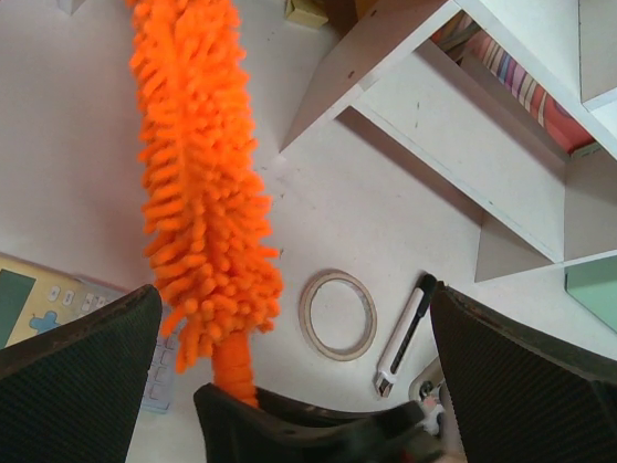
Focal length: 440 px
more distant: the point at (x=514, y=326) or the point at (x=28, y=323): The point at (x=28, y=323).
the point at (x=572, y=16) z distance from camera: 36.8 cm.
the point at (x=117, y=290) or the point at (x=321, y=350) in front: The point at (x=117, y=290).
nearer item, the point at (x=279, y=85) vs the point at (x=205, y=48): The point at (x=205, y=48).
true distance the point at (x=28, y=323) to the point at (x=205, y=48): 22.7 cm.
